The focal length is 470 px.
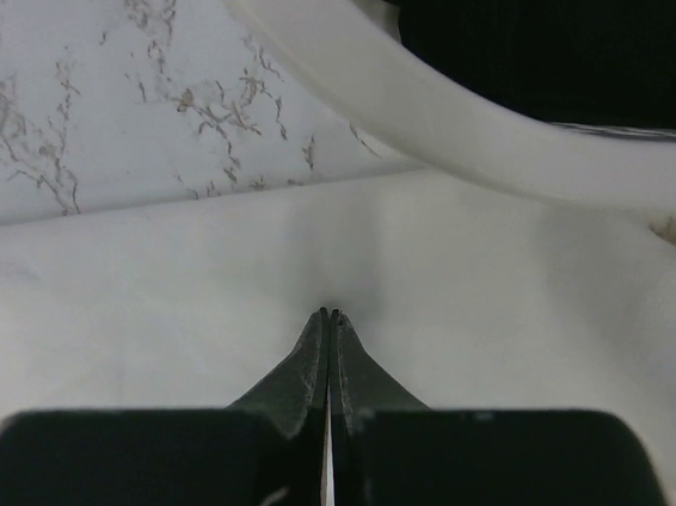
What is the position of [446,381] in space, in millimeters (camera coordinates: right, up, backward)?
(37, -43, -157)

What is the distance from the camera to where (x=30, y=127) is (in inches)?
5.42

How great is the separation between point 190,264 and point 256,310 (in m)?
0.025

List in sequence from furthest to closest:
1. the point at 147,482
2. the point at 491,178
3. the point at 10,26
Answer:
1. the point at 10,26
2. the point at 491,178
3. the point at 147,482

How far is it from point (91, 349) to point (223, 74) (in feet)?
0.316

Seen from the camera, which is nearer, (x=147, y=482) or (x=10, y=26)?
(x=147, y=482)

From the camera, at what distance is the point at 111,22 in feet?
0.443

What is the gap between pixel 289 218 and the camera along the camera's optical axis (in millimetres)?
146

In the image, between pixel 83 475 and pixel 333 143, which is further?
pixel 333 143

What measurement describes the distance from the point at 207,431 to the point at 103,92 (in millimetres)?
136

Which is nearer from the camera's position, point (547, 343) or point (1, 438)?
point (1, 438)

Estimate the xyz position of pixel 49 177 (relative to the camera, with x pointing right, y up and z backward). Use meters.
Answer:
(-0.088, 0.023, -0.140)

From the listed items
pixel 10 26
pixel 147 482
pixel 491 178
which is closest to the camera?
pixel 147 482

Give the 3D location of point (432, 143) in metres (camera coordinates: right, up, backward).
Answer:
(0.012, 0.014, -0.061)

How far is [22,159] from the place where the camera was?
139 mm

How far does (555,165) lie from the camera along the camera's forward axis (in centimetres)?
6.2

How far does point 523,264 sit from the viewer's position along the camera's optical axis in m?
0.149

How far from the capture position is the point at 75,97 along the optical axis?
0.138 m

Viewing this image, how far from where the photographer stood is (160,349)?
0.150 meters

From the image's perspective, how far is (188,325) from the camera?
14.9 centimetres

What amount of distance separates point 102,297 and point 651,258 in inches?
6.62

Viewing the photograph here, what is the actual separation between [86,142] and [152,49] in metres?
0.034

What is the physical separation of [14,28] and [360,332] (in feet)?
0.448
